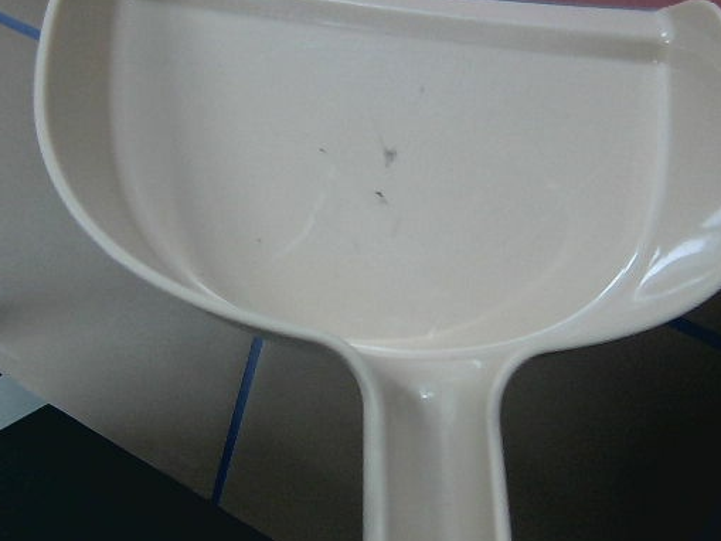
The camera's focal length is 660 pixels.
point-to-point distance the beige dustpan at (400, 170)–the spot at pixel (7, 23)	52.4 centimeters
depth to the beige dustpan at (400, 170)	23.1 centimeters
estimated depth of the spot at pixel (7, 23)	59.5 centimeters
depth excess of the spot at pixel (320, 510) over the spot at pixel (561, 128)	37.9 centimeters
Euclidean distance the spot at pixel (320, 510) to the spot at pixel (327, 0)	49.1 centimeters
